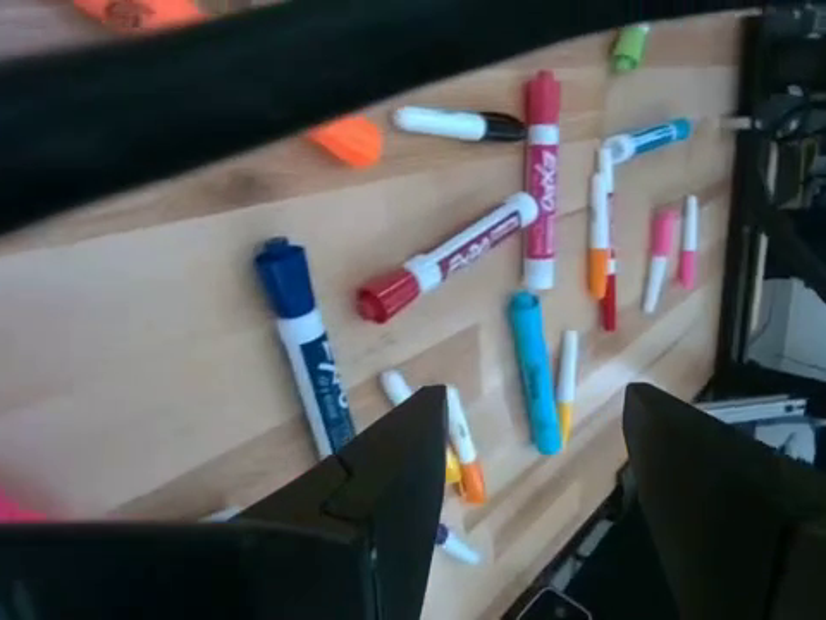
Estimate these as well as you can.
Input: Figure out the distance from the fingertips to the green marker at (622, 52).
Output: 13 inches
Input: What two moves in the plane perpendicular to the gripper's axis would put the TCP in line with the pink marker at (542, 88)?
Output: right by 1 inch, up by 3 inches
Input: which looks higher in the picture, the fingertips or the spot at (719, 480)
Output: the fingertips
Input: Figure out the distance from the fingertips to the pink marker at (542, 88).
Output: 10 inches
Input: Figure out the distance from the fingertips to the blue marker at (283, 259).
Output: 5 inches
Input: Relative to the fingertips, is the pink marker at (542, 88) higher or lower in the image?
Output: higher
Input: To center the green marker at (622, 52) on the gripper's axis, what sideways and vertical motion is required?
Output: right by 3 inches, up by 4 inches
